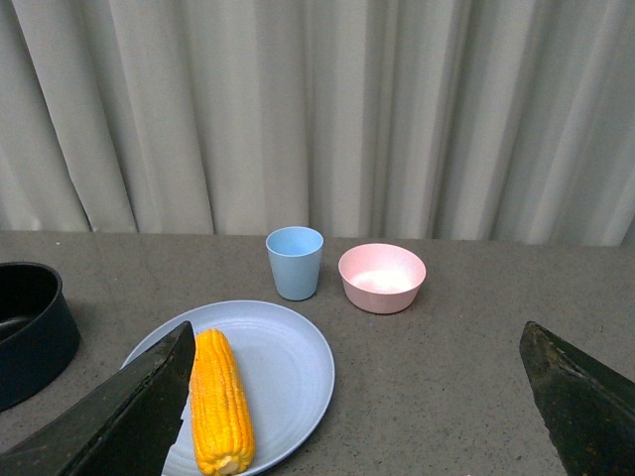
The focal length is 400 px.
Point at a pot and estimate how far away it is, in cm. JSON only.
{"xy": [39, 347], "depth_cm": 40.7}
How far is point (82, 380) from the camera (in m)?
0.44
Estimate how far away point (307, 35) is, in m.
0.57
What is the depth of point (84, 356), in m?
0.47
